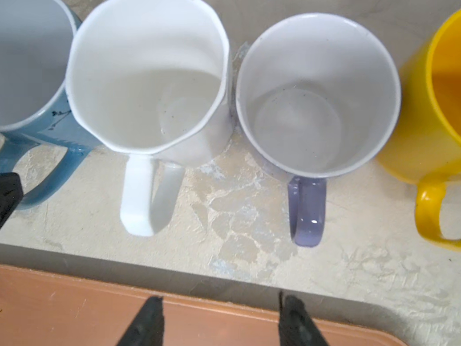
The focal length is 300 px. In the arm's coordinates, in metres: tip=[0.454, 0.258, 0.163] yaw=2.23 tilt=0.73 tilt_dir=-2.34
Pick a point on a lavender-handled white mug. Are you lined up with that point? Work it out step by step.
Lavender-handled white mug: pixel (317, 91)
Where the gripper would land if it went straight down: (243, 267)
Offset right in the image ≈ 0.065 m
Offset up in the image ≈ 0.126 m
Image right, in the arm's axes = (cos(yaw), sin(yaw)) = (cos(2.23), sin(2.23)) = (-0.612, 0.790)
Image up, in the arm's axes = (-sin(yaw), cos(yaw)) = (-0.790, -0.612)
Move = offset right * image right + offset up * image up = 0.065 * (-0.612, 0.790) + 0.126 * (-0.790, -0.612) = (-0.139, -0.026) m
Goal = tip + move = (0.454, 0.258) + (-0.139, -0.026) = (0.315, 0.232) m
Length of the move = sqrt((-0.139)^2 + (-0.026)^2) = 0.141 m
Lined up (within 0.02 m)? 0.141 >= 0.02, so no
